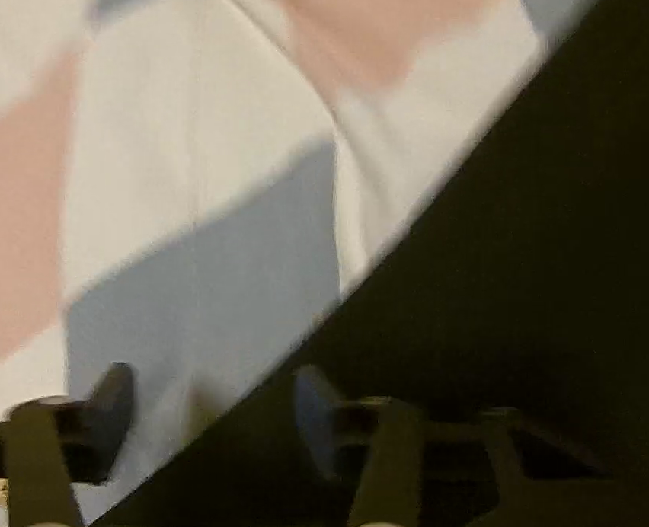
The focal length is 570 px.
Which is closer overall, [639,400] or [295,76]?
[639,400]

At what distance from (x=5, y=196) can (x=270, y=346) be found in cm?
15.5

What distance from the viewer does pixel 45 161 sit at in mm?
242

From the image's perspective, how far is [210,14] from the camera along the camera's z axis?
239 mm

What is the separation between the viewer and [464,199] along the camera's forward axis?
0.181 m

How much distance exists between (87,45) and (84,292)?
12.7cm

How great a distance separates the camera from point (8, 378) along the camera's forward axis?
225 millimetres

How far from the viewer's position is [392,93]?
0.702ft

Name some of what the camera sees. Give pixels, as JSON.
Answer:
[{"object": "garment", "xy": [608, 209]}]

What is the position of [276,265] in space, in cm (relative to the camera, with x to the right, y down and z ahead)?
(-1.7, 0.1, 20.6)

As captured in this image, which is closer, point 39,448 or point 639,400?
point 39,448

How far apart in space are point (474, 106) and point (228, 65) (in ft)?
0.337

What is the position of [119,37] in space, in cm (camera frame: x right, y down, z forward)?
(-9.5, -11.0, 24.7)

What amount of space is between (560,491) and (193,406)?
15.5 cm

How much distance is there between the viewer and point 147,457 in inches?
7.91

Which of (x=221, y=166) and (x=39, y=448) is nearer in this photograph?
(x=39, y=448)

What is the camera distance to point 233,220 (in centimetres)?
21.3

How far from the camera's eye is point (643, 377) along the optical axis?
151mm
